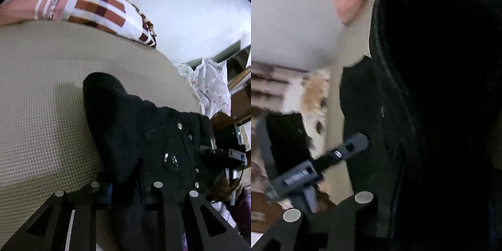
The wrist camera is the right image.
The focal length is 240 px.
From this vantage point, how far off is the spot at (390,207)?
The depth of the spot at (390,207) is 7.8 cm.
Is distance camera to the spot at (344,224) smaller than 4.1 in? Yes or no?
yes
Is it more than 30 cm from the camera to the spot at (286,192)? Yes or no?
no
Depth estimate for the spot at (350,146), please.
The camera is separated from the spot at (350,146) by 25.5 cm.
